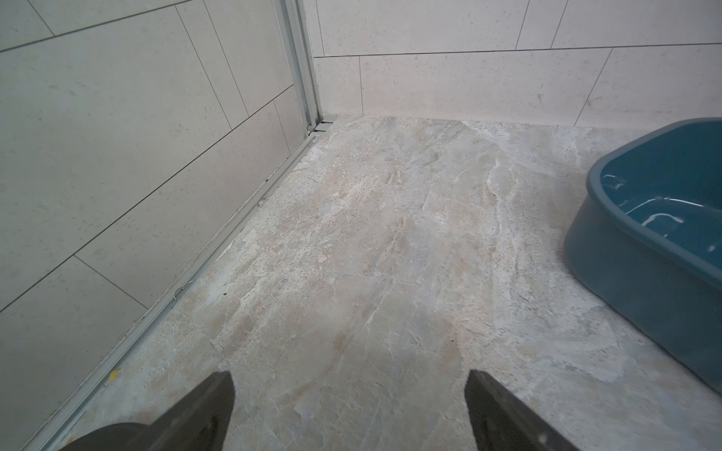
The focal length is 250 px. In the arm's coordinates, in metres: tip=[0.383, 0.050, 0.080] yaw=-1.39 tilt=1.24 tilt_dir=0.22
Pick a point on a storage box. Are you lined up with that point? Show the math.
Storage box: at (633, 281)
Where the gripper would land if lowered straight down: (367, 418)
Gap right in the image ≈ 0.168 m
Gap up in the image ≈ 0.056 m
Image right, in the arm's axes = (cos(yaw), sin(yaw)) = (cos(-1.39), sin(-1.39)) = (0.180, -0.984)
Image up, in the arm's axes = (-sin(yaw), cos(yaw)) = (0.984, 0.180)
Move = gap right * image right + gap up * image up = 0.168 * (0.180, -0.984) + 0.056 * (0.984, 0.180) = (0.085, -0.155) m
New position = tip + move = (0.383, 0.050) + (0.085, -0.155) = (0.468, -0.105) m
Distance to move = sqrt(0.085^2 + (-0.155)^2) = 0.177 m
Lined up (within 0.02 m)? 0.177 >= 0.02, so no
